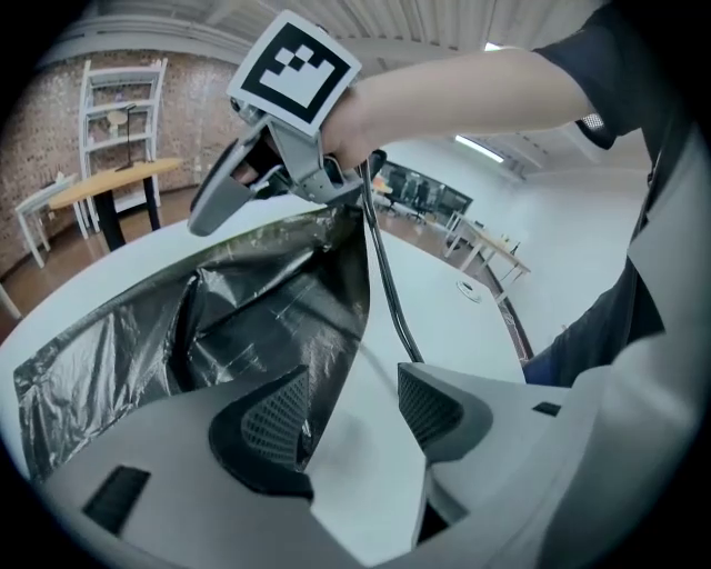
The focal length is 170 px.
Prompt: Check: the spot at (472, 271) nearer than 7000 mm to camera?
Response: yes

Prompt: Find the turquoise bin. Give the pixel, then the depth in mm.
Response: turquoise bin not found

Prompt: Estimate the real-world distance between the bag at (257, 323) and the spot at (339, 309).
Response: 85 mm

